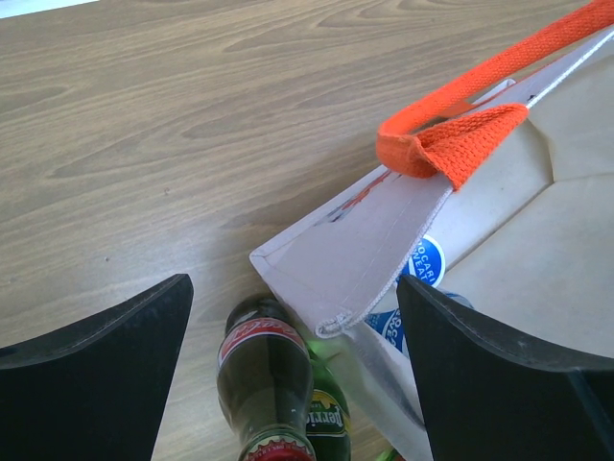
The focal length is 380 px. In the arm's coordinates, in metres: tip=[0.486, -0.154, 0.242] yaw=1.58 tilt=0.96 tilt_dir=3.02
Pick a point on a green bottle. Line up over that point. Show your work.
Green bottle: pixel (326, 413)
Spot straight below the gripper: (263, 271)
Offset right in the image ≈ 0.036 m
Offset up in the image ≈ -0.091 m
Image right, in the arm's axes = (cos(yaw), sin(yaw)) = (cos(1.58), sin(1.58)) = (-0.009, 1.000)
Image up, in the arm's axes = (-sin(yaw), cos(yaw)) = (-1.000, -0.009)
Move = offset right · image right + offset up · image up = 0.036 · (-0.009, 1.000) + (-0.091) · (-1.000, -0.009) = (0.091, 0.037) m
Goal = tip + move = (0.486, -0.154) + (0.091, 0.037) = (0.577, -0.117) m
Distance to move = √(0.091² + 0.037²) = 0.098 m
Lined up before the move (within 0.02 m)? 0.098 ≥ 0.02, so no
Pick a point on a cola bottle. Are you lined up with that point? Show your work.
Cola bottle: pixel (264, 375)
Spot straight below the gripper: (263, 271)
Offset right in the image ≈ -0.008 m
Offset up in the image ≈ -0.047 m
Image right, in the arm's axes = (cos(yaw), sin(yaw)) = (cos(1.58), sin(1.58)) = (-0.009, 1.000)
Image up, in the arm's axes = (-sin(yaw), cos(yaw)) = (-1.000, -0.009)
Move = offset right · image right + offset up · image up = -0.008 · (-0.009, 1.000) + (-0.047) · (-1.000, -0.009) = (0.047, -0.008) m
Goal = tip + move = (0.486, -0.154) + (0.047, -0.008) = (0.533, -0.162) m
Distance to move = √(0.047² + (-0.008)²) = 0.048 m
Lined up (within 0.02 m)? 0.048 ≥ 0.02, so no
